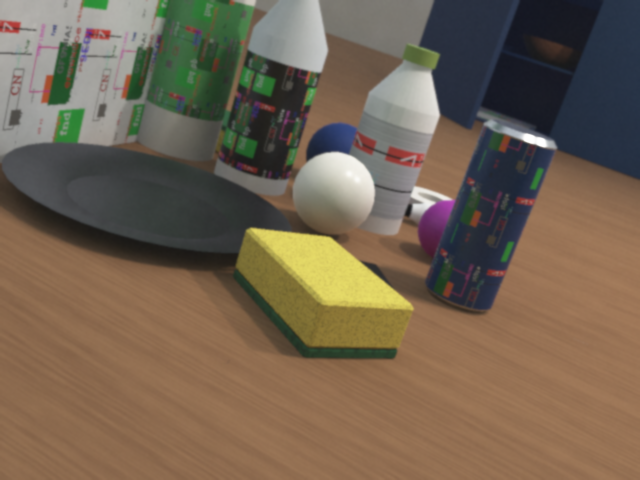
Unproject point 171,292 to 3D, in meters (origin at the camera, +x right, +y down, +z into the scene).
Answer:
(-0.084, 0.030, 0.440)

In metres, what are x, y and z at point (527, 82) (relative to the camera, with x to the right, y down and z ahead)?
(0.588, -0.447, 2.197)

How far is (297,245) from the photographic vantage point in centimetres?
47.5

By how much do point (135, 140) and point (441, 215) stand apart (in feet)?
0.971

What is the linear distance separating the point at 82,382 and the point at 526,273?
1.594ft

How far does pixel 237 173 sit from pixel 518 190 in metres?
0.261

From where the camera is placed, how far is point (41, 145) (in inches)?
22.73

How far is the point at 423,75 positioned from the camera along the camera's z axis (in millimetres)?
662

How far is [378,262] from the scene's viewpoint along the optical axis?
0.610 meters

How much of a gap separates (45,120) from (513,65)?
6.026 feet

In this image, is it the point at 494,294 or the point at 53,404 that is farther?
the point at 494,294

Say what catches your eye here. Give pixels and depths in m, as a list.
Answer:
- can (489, 215): 0.537 m
- bottle (397, 137): 0.660 m

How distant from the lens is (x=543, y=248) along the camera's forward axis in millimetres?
835

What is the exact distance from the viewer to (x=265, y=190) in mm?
693

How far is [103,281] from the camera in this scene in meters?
0.426

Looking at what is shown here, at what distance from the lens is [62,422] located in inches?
11.74

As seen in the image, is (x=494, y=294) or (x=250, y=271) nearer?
(x=250, y=271)

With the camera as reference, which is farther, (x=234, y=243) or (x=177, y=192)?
(x=177, y=192)
